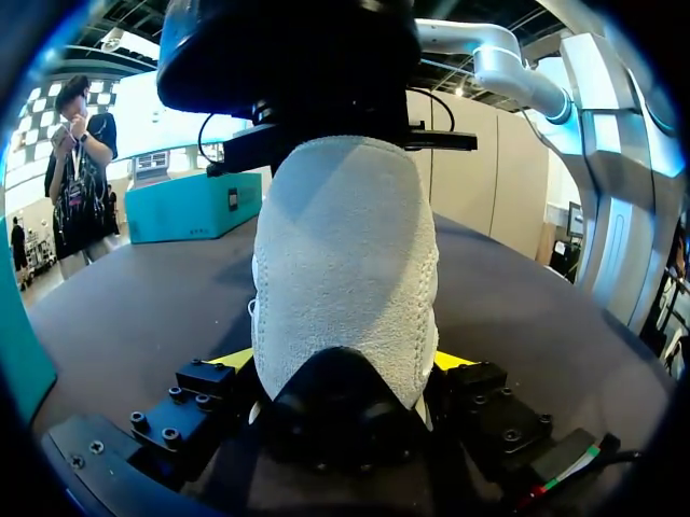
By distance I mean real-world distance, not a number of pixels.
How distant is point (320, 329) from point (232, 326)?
133mm

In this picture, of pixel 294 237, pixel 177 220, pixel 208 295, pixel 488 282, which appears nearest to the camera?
pixel 294 237

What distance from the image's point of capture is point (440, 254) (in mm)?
354

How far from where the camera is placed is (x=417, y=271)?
7.7 cm

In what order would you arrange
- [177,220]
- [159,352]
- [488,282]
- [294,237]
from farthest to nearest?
[177,220]
[488,282]
[159,352]
[294,237]

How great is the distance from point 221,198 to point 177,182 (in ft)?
0.369

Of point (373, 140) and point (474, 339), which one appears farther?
point (474, 339)

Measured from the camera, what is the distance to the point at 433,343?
3.31 inches

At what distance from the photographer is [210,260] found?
313 mm

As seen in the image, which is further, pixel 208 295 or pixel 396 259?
pixel 208 295

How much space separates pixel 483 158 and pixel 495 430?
2.618 m

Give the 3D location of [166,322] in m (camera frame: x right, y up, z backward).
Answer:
(-0.164, -0.054, -0.160)

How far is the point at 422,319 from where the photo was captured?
7.6 centimetres

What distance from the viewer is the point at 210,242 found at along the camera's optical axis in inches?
15.76

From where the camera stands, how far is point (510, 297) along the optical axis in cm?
21.5

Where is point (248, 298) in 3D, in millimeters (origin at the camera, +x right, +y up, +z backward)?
(-95, -35, -214)

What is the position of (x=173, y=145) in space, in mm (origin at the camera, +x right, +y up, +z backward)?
(-1101, 765, -1021)

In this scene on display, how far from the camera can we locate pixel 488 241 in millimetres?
446

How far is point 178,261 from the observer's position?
30.6 centimetres

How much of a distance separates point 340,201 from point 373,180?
14 millimetres

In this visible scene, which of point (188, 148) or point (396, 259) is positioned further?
point (188, 148)

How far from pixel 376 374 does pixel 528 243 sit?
3157mm

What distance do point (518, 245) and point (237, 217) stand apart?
116.32 inches
